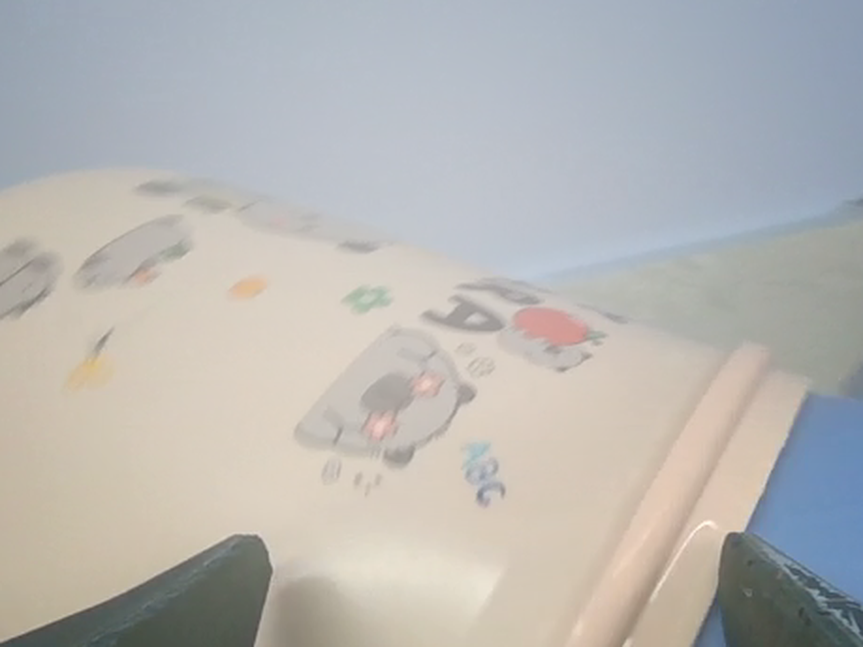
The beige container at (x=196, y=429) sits 16.7 centimeters from the camera.
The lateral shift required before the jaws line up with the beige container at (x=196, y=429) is 6.2 centimeters to the left.
